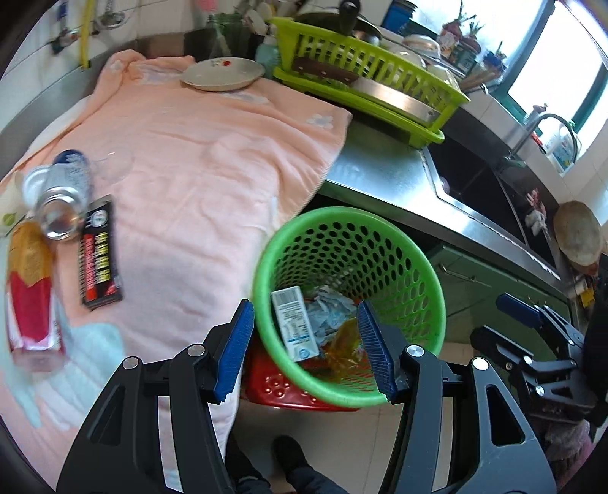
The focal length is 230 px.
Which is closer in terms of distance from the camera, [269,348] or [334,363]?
[269,348]

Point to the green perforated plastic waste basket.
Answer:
(350, 304)

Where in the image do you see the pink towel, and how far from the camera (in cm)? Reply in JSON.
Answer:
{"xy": [198, 179], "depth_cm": 25.0}

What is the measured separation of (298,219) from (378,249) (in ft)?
0.505

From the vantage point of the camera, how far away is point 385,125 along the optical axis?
1.582 feet

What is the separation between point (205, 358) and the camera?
71 mm

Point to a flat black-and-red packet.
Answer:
[100,253]

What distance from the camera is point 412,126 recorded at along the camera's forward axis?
0.401 metres

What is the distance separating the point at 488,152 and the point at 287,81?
0.767 m

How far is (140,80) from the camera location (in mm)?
360

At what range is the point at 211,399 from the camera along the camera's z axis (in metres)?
0.061

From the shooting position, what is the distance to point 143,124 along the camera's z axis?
10.97 inches

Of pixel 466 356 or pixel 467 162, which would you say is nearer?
pixel 467 162

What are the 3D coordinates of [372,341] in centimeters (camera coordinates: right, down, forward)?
(2.9, 4.2, 9.3)

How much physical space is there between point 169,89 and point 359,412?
4.079 feet

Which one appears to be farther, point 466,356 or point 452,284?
point 466,356

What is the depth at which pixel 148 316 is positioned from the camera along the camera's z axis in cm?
16.5

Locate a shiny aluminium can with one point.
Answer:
(61, 201)

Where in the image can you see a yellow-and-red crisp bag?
(32, 289)

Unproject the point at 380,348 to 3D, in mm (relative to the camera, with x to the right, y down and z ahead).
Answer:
(29, 40, 82)

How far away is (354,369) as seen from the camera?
1.095ft

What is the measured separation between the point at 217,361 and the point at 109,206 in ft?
0.743
